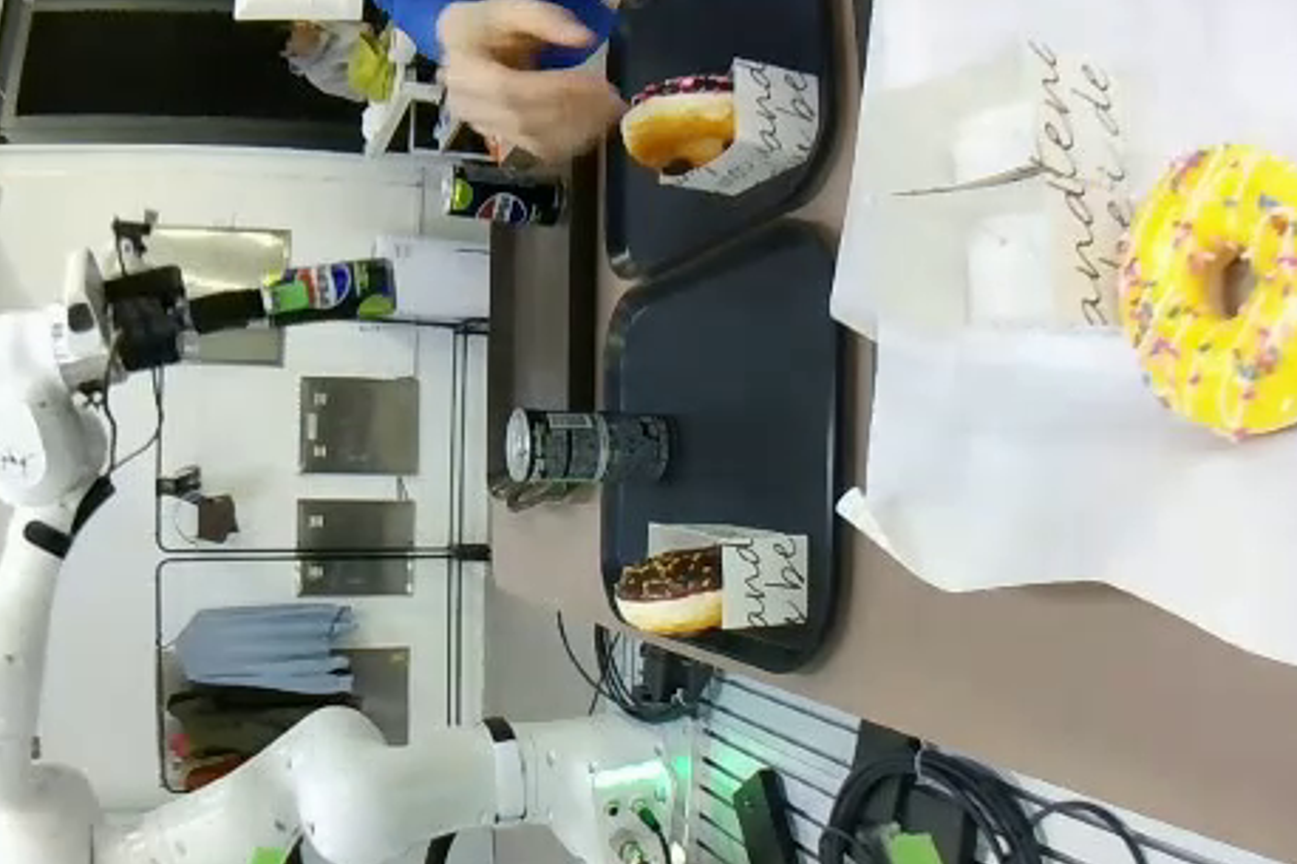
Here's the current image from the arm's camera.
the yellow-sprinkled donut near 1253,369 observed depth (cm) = 25.5
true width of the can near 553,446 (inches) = 1.9
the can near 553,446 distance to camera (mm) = 706
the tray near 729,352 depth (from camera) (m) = 0.658
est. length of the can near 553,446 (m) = 0.124
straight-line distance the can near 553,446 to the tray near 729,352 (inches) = 5.4
